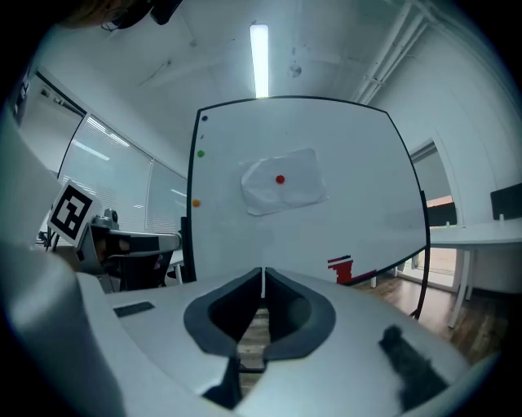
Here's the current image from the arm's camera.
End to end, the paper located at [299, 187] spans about 11.7 in.
